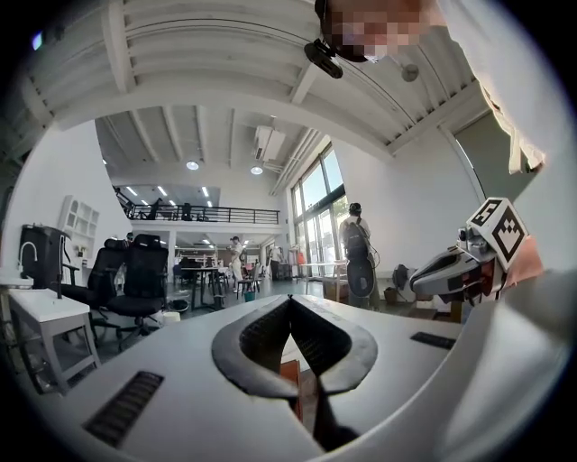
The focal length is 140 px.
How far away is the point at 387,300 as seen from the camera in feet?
6.16

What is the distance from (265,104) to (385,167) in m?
2.42

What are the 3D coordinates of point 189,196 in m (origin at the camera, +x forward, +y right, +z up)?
(6.467, -5.395, 1.783)

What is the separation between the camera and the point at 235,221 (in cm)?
662.2

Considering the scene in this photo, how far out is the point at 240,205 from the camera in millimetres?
6802

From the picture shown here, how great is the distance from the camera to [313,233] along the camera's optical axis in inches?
206.92

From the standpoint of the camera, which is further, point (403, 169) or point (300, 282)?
point (300, 282)

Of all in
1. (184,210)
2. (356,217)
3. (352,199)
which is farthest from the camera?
(184,210)

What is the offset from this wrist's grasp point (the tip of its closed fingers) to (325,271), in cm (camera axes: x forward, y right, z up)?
(395.3, 115.0, -127.5)

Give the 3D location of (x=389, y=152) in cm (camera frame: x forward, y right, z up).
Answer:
(201.9, 190.4, 144.3)

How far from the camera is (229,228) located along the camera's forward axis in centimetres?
631.2

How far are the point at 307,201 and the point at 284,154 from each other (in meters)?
2.49

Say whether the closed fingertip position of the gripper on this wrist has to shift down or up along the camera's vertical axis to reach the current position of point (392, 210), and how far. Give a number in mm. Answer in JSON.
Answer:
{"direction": "up", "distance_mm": 385}

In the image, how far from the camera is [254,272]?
3.08 m

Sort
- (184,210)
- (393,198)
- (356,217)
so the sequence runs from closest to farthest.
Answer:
1. (356,217)
2. (393,198)
3. (184,210)

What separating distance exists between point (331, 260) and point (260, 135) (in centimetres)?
514.4

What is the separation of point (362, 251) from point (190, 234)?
7.33 metres

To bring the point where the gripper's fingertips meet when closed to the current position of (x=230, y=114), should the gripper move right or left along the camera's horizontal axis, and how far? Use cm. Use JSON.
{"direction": "left", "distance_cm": 229.3}

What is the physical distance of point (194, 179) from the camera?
5.95 m

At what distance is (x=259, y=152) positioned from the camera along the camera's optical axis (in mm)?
4753

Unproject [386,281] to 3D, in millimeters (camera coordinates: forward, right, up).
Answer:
(2088, 1800, -962)

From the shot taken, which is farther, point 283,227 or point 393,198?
point 283,227

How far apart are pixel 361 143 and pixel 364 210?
143.3cm

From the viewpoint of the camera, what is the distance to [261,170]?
605.5cm

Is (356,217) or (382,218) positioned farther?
(382,218)

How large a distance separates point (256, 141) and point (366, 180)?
435.6 centimetres

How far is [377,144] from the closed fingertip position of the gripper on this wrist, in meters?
2.76
